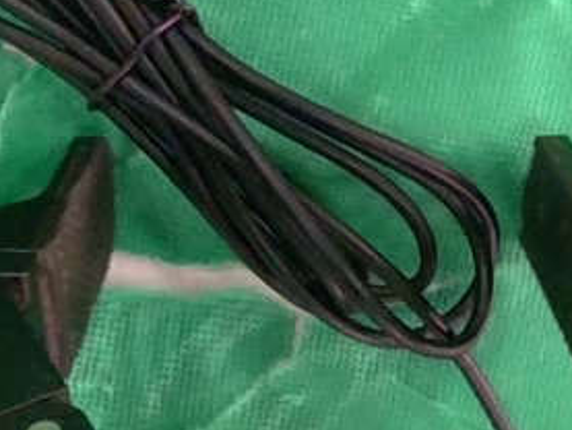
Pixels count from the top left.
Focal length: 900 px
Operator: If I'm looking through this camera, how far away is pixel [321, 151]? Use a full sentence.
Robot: Looking through the camera, pixel [321, 151] is about 13.2 cm away.
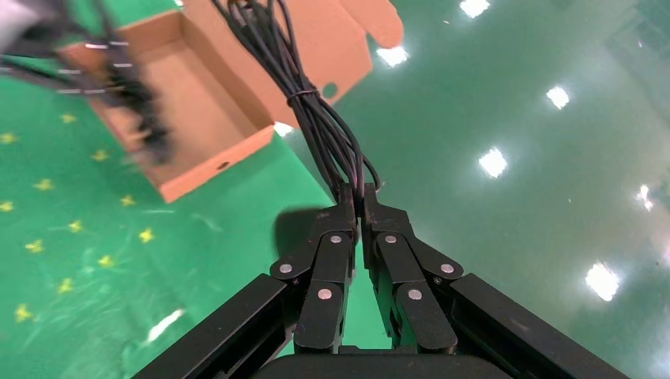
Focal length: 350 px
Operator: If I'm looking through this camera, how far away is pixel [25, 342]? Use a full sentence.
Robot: Looking through the camera, pixel [25, 342] is about 33.8 cm away.
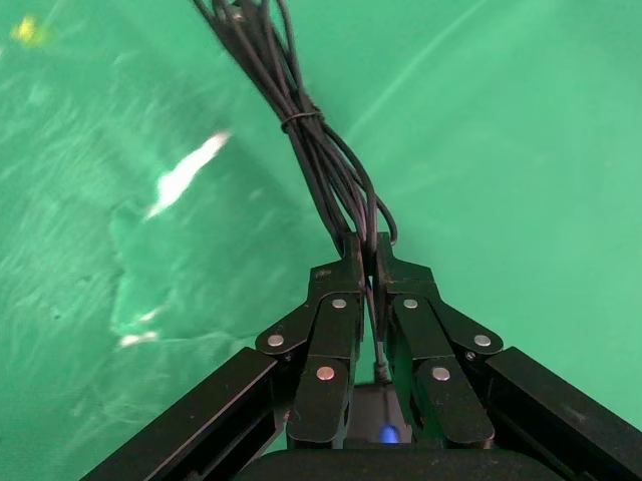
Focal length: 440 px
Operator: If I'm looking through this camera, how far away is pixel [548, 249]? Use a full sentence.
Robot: Looking through the camera, pixel [548, 249] is about 19.0 cm away.
